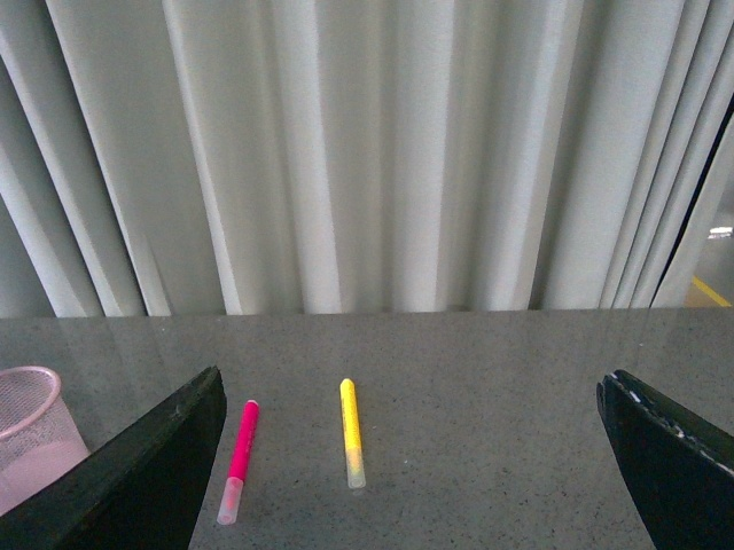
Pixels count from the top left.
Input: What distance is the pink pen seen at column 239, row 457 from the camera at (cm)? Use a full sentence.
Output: The range from the camera to the pink pen seen at column 239, row 457 is 42.6 cm.
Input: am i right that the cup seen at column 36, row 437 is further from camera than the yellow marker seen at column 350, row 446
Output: no
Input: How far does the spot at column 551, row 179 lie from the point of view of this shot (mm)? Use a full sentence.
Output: Looking through the camera, the spot at column 551, row 179 is about 607 mm away.
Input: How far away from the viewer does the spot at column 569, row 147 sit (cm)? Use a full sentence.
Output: The distance between the lens and the spot at column 569, row 147 is 57.6 cm.
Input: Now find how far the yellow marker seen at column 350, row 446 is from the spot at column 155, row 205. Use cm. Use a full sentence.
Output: The distance of the spot at column 155, row 205 from the yellow marker seen at column 350, row 446 is about 40.3 cm.
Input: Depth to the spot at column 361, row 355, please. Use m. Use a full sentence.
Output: In this image, the depth of the spot at column 361, row 355 is roughly 0.582 m.
